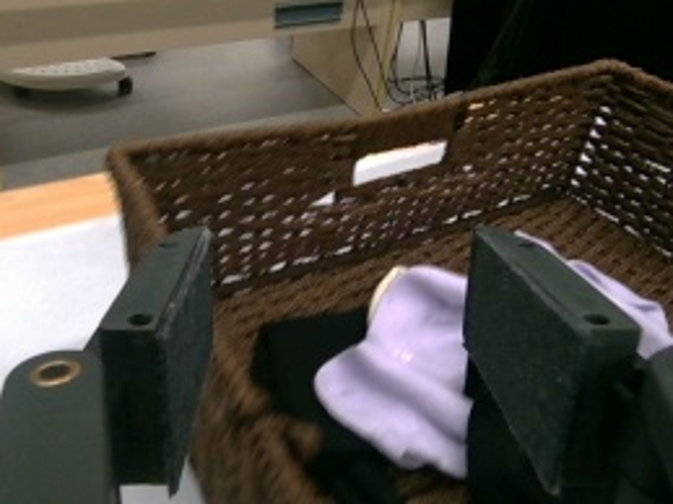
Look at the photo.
Prompt: How far off is the surface at column 232, row 331 from whoever took this picture? Report lengths in mm.
Response: 343 millimeters

Prompt: Report the depth value at the lilac cloth at column 393, row 378. Report lengths in mm.
Response: 300 millimeters

Prompt: Depth reading at the dark cloth at column 302, row 357? Report lengths in mm.
Response: 318 millimeters

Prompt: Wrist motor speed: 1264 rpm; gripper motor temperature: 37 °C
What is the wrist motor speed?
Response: 1264 rpm

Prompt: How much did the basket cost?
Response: The photo can't tell me that.

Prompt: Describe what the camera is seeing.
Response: Two dark gripper jaws are held over a woven container with pale purple and black fabric inside, with a floor and furniture in the background.

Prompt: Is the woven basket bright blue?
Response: No, it's brown.

